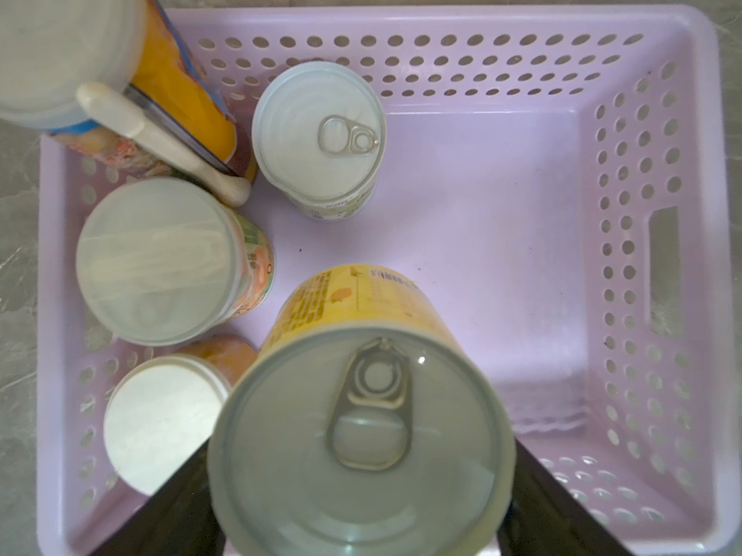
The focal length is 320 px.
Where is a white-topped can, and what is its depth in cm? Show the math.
Pixel: (320, 117)
Edge pixels: (268, 87), (375, 184)
Size in pixels = sqrt((375 - 268)^2 + (184 - 87)^2) = 144 px
Actual size ≈ 7.8 cm
Depth = focal length * actual size / size in pixels = 320 * 7.8 / 144 = 17.3 cm
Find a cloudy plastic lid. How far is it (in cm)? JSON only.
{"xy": [12, 48], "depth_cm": 9.3}
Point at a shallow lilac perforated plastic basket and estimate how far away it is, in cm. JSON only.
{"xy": [555, 155], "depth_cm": 24.1}
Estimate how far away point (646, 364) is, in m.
0.193
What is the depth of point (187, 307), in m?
0.151
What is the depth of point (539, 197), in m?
0.240
